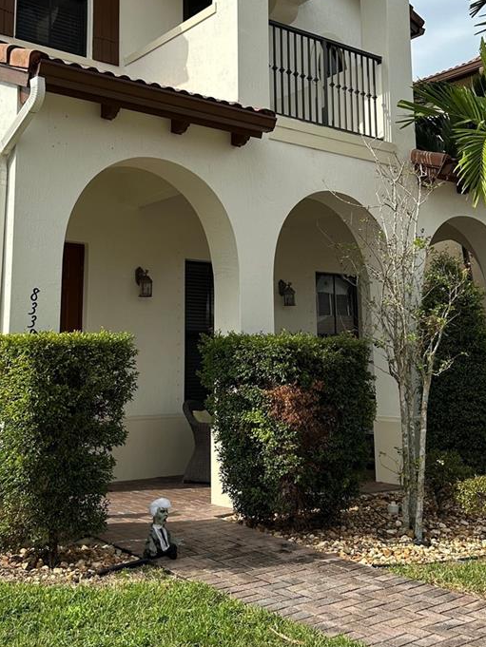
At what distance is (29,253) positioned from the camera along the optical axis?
6570 millimetres

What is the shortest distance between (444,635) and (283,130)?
5716mm

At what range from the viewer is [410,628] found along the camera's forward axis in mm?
4912

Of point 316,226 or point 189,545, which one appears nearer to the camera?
point 189,545

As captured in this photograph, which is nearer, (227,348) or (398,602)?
(398,602)

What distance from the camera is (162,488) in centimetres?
941

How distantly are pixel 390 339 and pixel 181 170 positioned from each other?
274cm

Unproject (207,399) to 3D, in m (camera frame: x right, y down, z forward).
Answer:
(-0.35, 0.73, 7.67)

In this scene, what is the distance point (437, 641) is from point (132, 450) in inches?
233

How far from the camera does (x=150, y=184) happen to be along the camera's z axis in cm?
983

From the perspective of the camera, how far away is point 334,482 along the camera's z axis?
7.17 m

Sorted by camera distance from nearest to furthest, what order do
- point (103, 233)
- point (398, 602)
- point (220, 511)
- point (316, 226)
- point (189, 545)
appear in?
point (398, 602) → point (189, 545) → point (220, 511) → point (103, 233) → point (316, 226)

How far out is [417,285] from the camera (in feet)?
28.1

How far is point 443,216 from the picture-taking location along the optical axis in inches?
412

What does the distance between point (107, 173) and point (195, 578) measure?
220 inches

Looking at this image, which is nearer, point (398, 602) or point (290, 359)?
point (398, 602)

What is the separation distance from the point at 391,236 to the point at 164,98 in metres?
3.16

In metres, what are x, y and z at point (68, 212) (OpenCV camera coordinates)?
(-1.59, -1.02, 6.86)

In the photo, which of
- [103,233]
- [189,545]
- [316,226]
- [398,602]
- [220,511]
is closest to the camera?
[398,602]

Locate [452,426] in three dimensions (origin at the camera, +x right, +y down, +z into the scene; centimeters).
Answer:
(239, 115, 900)

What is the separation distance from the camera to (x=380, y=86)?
1011cm

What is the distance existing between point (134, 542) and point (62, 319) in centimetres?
374

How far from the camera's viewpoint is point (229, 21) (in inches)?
335
